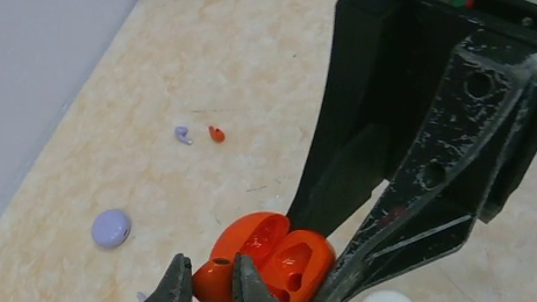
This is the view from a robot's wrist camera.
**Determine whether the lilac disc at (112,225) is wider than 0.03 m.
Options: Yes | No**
Yes

